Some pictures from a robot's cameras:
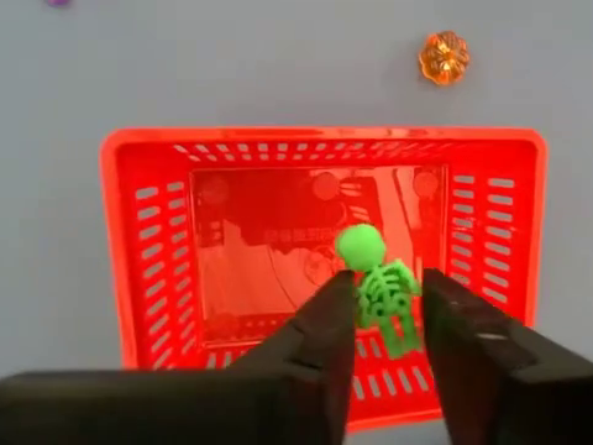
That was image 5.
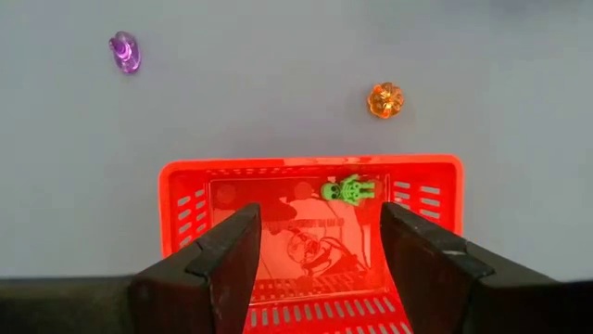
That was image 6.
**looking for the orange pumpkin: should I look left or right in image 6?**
right

